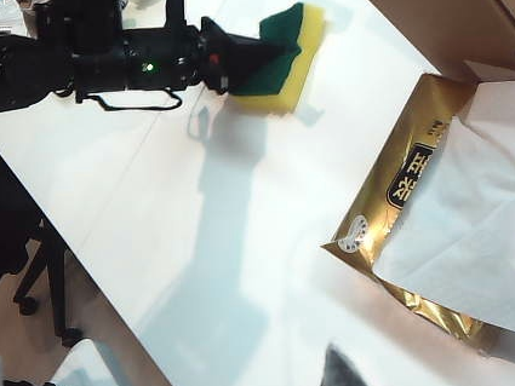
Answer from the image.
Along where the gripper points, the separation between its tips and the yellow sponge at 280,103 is 40.5 centimeters.
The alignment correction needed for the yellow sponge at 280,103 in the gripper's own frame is 6.1 centimeters to the right and 16.2 centimeters down.
